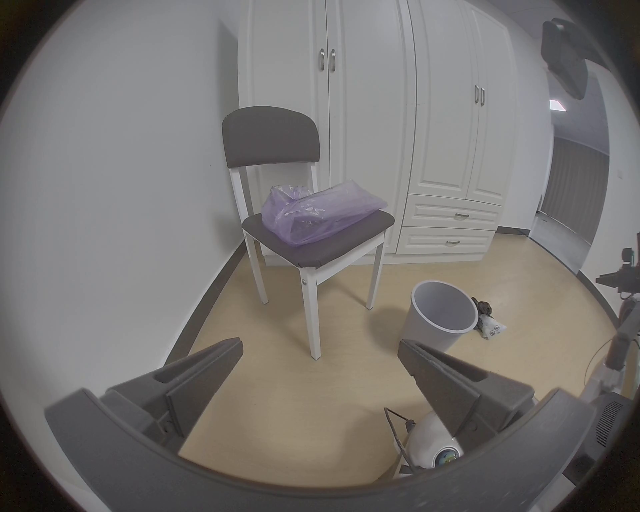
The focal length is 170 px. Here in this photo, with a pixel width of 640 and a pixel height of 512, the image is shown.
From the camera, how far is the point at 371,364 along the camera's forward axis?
53.4 cm

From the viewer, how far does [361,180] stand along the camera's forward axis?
77.1 centimetres

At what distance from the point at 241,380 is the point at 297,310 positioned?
0.372 m

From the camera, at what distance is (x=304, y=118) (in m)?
0.562

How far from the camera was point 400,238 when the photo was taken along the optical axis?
0.936 metres

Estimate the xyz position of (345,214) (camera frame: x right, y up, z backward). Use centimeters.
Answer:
(5.6, 9.2, -36.9)

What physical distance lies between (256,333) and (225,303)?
0.267 meters

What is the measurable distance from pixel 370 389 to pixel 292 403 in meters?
0.250

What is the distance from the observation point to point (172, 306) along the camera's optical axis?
0.513 m

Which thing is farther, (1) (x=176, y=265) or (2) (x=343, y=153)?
(2) (x=343, y=153)

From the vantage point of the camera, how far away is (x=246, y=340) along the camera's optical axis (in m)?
0.622

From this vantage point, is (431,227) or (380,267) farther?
(431,227)

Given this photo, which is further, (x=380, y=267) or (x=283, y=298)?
(x=283, y=298)

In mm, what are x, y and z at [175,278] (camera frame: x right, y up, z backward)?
(-559, -83, -547)

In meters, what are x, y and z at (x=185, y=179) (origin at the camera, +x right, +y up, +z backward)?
(-0.574, 0.330, -0.585)

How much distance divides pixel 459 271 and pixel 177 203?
158.0cm

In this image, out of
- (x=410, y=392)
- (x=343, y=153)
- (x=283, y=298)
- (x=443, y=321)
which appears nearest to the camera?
(x=410, y=392)

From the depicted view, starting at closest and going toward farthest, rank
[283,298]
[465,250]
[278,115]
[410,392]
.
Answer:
[410,392] → [278,115] → [283,298] → [465,250]

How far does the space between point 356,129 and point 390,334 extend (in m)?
0.882

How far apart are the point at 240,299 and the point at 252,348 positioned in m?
0.297

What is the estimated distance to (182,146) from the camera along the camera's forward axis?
0.530 metres

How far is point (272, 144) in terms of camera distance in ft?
1.692

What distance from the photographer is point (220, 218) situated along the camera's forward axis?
88.5 centimetres
